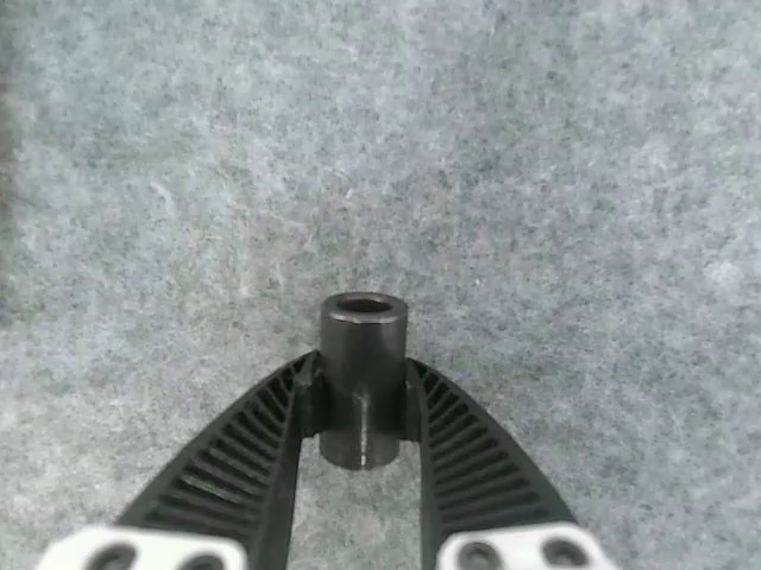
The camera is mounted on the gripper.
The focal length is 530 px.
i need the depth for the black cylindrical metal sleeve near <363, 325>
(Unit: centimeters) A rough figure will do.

11

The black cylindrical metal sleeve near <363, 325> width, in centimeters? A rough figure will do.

2

